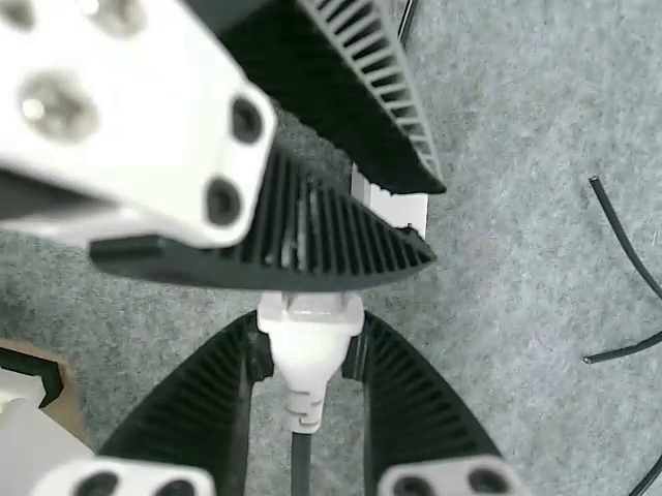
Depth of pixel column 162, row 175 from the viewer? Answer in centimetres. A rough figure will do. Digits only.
5
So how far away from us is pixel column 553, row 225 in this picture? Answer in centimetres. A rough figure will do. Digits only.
24
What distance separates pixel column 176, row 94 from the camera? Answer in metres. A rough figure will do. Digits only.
0.05
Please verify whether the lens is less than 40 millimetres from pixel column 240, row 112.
nope
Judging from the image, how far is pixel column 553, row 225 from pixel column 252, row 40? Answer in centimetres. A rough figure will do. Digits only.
20
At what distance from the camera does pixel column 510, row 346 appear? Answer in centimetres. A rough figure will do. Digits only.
25
